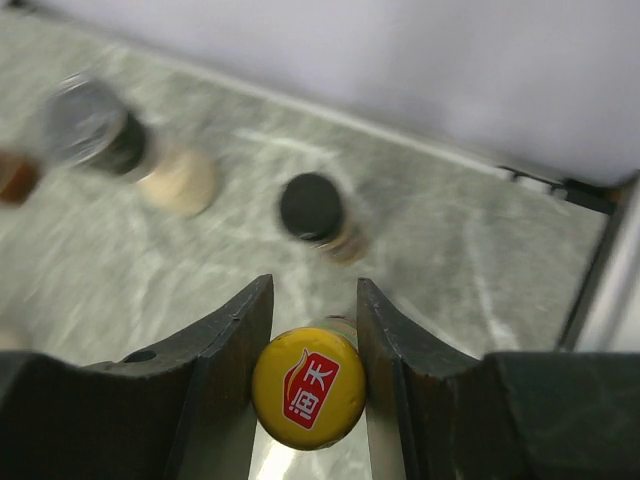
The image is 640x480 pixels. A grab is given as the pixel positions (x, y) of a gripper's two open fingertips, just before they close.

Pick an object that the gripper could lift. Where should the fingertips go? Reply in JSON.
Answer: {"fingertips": [[78, 189], [143, 91]]}

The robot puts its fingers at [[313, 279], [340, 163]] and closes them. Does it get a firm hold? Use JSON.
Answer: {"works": true}

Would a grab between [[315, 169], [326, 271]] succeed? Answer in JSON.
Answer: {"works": true}

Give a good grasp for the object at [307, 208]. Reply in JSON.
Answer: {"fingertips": [[283, 253], [358, 186]]}

